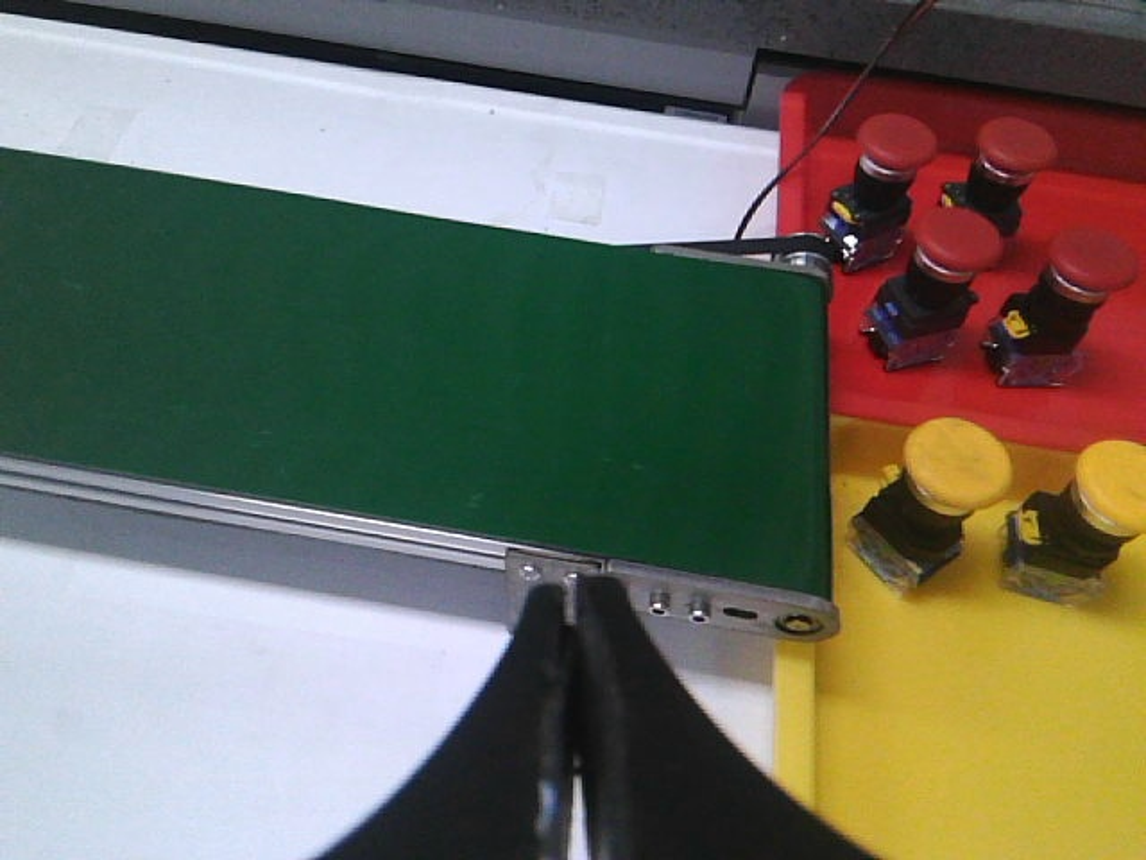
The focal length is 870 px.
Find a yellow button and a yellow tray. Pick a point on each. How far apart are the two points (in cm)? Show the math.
Yellow button: at (957, 464), depth ≈ 31.5 cm
Yellow tray: at (969, 721), depth ≈ 33.5 cm
Offset across the image ≈ 9.9 cm
Depth offset = 33.5 − 31.5 = 2.0 cm
Total distance = √(offset across the image² + depth offset²) = √(9.9² + 2.0²) = 10.1 cm
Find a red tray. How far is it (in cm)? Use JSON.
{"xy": [1096, 183], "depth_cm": 52.5}
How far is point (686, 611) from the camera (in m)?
0.30
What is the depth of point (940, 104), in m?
0.51
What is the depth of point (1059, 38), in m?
0.46
